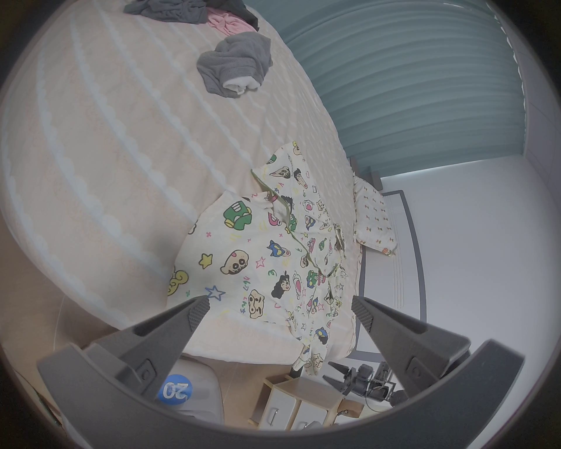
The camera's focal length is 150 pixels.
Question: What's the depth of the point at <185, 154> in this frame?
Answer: 181 mm.

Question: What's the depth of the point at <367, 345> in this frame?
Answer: 685 mm.

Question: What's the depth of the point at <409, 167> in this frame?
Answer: 1345 mm.

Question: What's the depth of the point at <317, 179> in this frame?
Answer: 537 mm.

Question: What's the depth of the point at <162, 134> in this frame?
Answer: 154 mm.

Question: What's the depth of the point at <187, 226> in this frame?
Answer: 176 mm.

